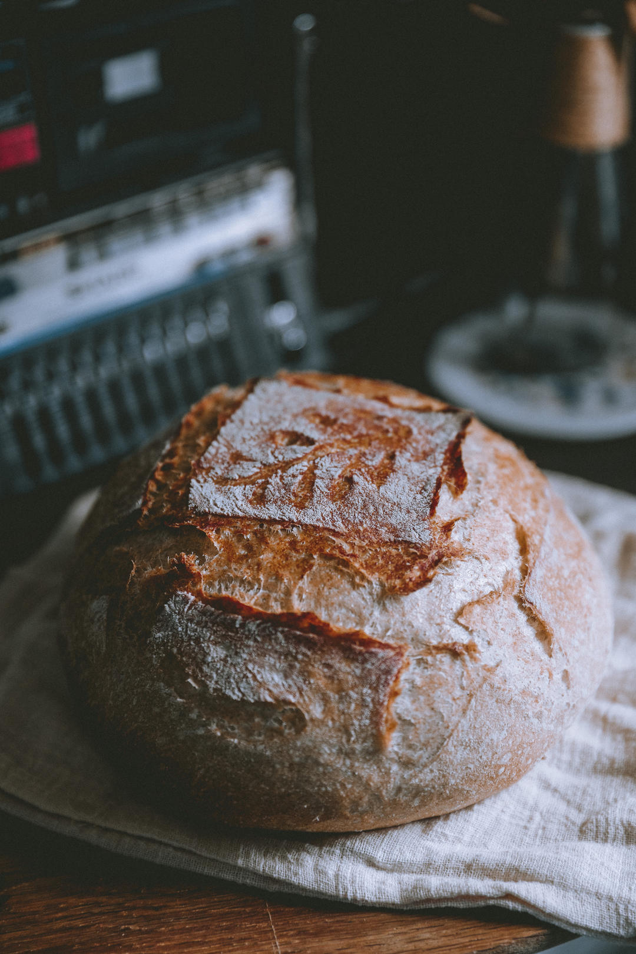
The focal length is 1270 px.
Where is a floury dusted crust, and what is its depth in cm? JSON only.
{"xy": [332, 609], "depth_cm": 52.1}
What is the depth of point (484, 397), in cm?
77.8
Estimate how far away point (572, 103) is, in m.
0.705
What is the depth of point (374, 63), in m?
0.767
